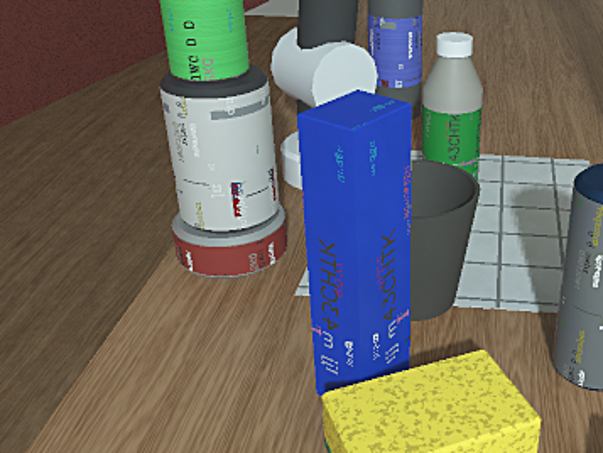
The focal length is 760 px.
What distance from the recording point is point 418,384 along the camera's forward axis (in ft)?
1.346

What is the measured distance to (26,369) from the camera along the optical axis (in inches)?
80.10

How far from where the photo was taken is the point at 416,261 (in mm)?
490

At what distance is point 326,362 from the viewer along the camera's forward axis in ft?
1.466

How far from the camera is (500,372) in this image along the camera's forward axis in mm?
412

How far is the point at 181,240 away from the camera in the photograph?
586 millimetres

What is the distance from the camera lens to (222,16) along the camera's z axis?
51.1 cm

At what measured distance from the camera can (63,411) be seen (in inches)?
18.72
